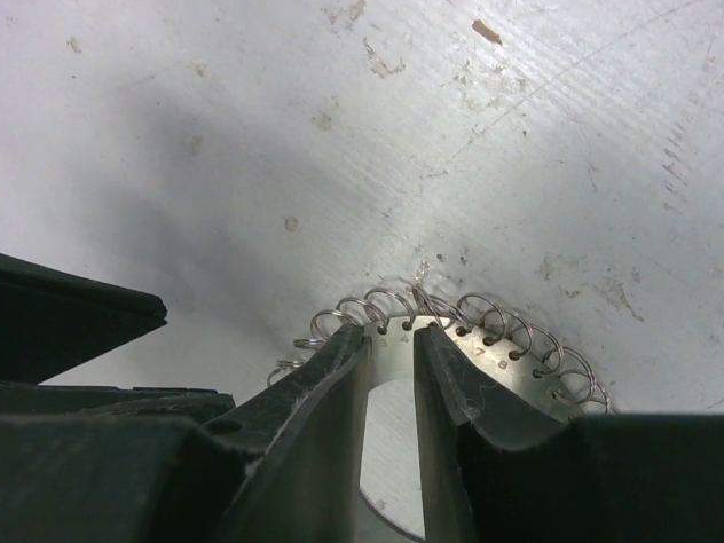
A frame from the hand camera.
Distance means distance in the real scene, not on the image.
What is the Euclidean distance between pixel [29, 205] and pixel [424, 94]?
225 millimetres

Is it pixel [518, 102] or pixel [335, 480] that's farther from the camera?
Pixel [518, 102]

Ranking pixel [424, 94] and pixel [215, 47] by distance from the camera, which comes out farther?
Pixel [215, 47]

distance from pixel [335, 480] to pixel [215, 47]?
189 millimetres

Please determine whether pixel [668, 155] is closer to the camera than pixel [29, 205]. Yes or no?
Yes

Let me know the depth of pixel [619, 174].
168 millimetres

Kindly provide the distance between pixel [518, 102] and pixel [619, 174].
44 millimetres

